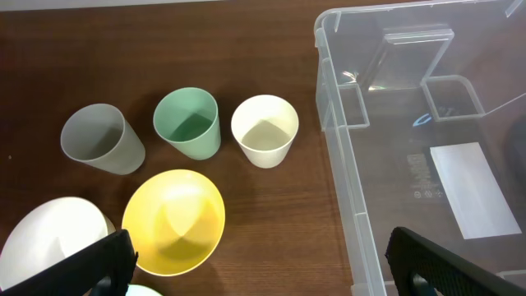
- Is the horizontal gap from the yellow bowl at (174, 213) to the right edge bigger than half the image width?
- yes
- Between saying the yellow bowl at (174, 213) is on the photo's right and saying it is on the photo's left, which is the mistake, the first or the second?
- the first
